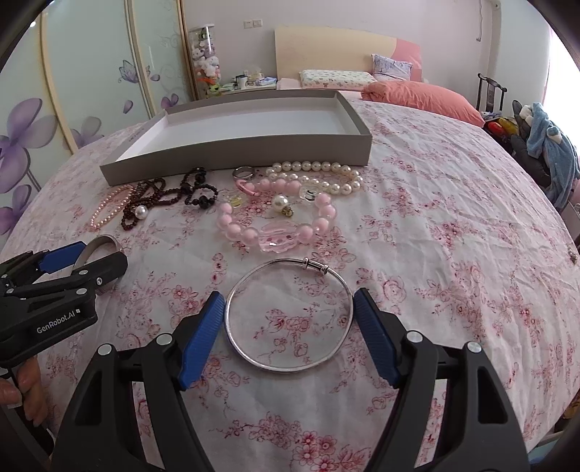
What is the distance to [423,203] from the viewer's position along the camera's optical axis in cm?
17.2

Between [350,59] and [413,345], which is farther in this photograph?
[350,59]

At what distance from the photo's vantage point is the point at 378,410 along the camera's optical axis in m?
0.079

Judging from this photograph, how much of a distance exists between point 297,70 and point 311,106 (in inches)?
74.83

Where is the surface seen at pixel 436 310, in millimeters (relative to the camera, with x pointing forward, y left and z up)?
(110, -90, -46)

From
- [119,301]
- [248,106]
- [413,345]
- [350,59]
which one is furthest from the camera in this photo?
[350,59]

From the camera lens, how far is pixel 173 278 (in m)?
0.135

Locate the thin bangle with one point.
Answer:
[288,316]

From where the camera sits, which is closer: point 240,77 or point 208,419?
point 208,419

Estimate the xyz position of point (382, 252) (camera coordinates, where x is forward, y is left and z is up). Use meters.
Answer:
(0.141, -0.062, -0.011)

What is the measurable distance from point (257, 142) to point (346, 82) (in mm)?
1731

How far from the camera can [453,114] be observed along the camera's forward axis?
0.843 m

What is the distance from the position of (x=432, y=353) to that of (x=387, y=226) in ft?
0.376

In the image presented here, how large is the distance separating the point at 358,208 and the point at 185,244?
0.444 feet

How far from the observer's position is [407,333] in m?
0.068

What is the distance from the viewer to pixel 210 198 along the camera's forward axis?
0.178 metres

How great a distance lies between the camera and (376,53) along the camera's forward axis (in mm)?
1471

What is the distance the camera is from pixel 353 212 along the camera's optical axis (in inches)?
6.59
